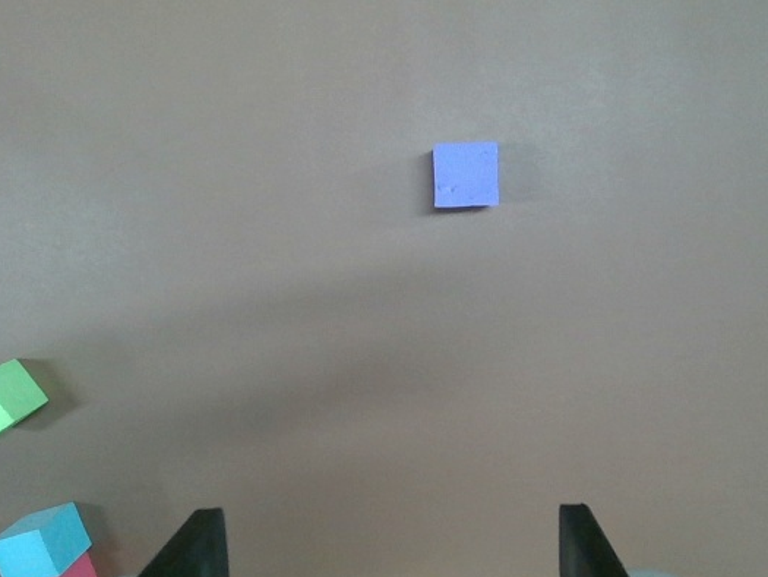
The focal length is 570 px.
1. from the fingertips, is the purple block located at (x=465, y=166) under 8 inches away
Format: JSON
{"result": false}
